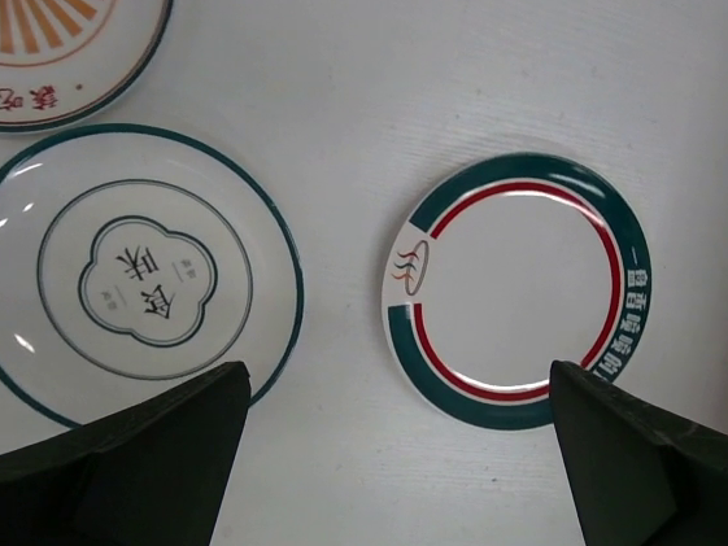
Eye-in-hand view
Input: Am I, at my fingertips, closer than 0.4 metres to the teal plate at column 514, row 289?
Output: Yes.
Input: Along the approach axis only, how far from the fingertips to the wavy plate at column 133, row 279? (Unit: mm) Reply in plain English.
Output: The fingertips would come level with the wavy plate at column 133, row 279 after a forward move of 120 millimetres.
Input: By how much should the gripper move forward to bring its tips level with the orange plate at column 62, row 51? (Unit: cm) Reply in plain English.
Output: For the fingertips to be even with the orange plate at column 62, row 51, the arm must advance 19.4 centimetres.
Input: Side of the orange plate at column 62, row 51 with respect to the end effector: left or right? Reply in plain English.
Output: With the gripper as reference, the orange plate at column 62, row 51 sits to the left.
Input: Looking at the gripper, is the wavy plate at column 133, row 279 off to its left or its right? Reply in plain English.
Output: To line up with the wavy plate at column 133, row 279, the gripper must shift left.
